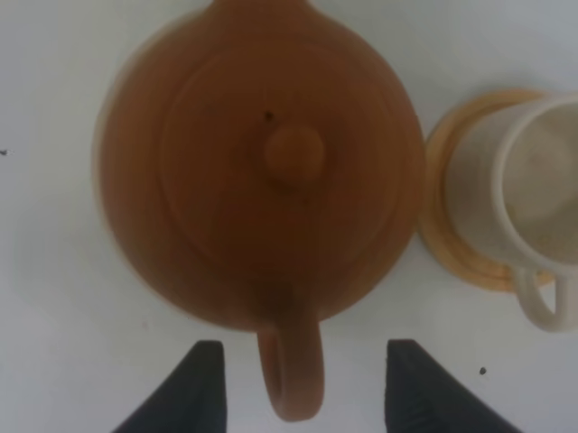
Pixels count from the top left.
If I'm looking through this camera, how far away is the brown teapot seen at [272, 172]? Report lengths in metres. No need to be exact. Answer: 0.12
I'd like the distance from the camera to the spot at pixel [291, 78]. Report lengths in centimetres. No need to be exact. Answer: 12
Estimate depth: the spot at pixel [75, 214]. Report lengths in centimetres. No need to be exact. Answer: 18
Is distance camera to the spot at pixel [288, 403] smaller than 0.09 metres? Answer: nope
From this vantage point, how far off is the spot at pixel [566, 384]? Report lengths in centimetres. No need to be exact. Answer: 20
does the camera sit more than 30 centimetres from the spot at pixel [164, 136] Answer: nope
